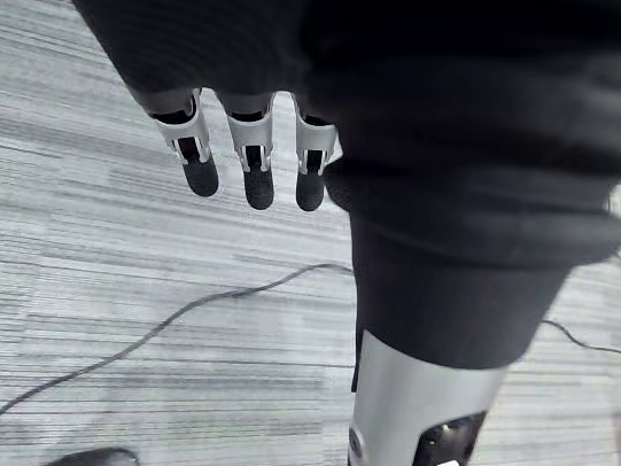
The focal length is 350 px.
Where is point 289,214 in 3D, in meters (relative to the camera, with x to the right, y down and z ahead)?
(-0.040, -0.034, 0.658)

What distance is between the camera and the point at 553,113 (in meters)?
0.047

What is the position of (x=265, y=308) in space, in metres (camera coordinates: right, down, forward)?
(-0.078, 0.130, 0.589)

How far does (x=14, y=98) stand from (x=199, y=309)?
1.448 ft

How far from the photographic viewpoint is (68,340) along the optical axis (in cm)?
50.3

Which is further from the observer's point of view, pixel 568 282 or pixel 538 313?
pixel 568 282

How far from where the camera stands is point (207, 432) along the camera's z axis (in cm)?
51.0

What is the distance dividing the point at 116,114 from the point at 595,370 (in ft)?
3.992

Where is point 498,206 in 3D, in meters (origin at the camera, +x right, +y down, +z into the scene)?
(0.029, -0.004, 0.053)

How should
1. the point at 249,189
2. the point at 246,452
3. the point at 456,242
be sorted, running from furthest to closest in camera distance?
the point at 246,452, the point at 249,189, the point at 456,242

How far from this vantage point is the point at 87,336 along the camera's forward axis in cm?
50.9

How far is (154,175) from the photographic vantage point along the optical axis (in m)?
0.595

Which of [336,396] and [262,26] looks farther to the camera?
[336,396]

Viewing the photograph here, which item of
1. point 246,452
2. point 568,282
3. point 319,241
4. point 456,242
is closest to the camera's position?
point 456,242

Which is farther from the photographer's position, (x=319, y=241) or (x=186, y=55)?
(x=319, y=241)

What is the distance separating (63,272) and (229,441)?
1.162 feet

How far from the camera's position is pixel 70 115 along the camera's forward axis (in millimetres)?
582

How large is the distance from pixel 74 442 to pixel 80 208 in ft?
1.102

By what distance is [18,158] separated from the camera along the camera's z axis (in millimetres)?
550

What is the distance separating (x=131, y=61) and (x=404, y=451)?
3.94 inches

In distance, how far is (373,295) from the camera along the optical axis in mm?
67

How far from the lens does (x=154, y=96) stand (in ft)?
0.305

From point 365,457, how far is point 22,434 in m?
0.589
